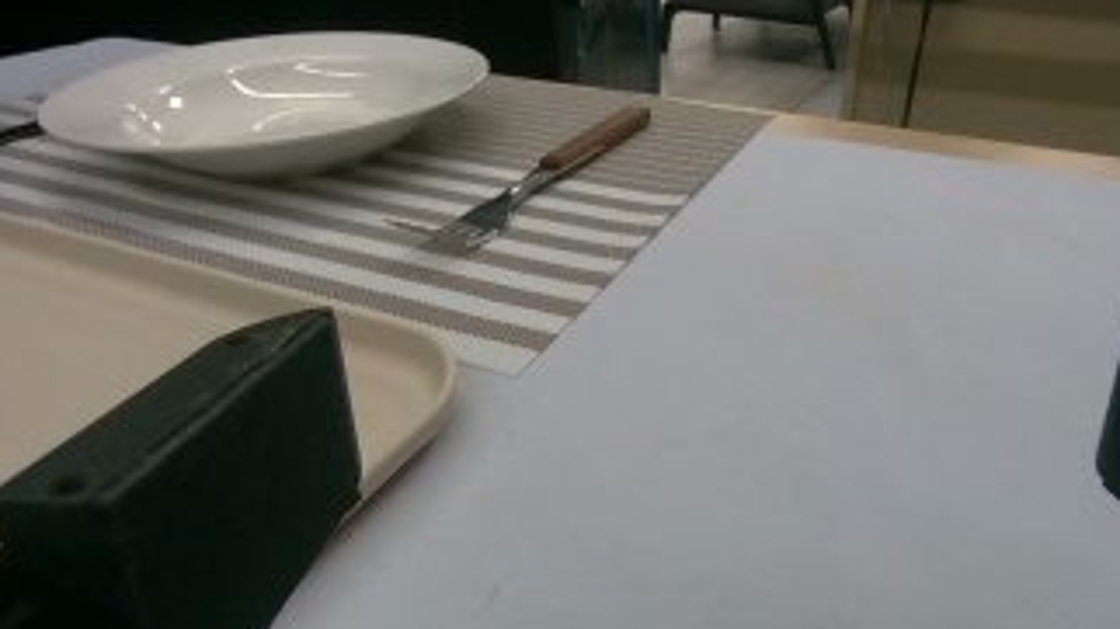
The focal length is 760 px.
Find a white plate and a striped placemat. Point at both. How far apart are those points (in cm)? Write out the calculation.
White plate: pixel (262, 95), depth: about 44.8 cm
Striped placemat: pixel (464, 290), depth: about 28.5 cm
Offset across the image: about 21.1 cm
Depth offset = 44.8 - 28.5 = 16.3 cm
Distance = sqrt(offset across the image^2 + depth offset^2) = sqrt(21.1^2 + 16.3^2) = 26.7 cm
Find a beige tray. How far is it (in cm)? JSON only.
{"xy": [391, 380], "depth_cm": 23.3}
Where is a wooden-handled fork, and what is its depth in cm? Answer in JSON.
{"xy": [533, 175], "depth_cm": 36.7}
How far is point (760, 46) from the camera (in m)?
3.595
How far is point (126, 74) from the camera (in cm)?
41.1
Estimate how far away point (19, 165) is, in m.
0.391
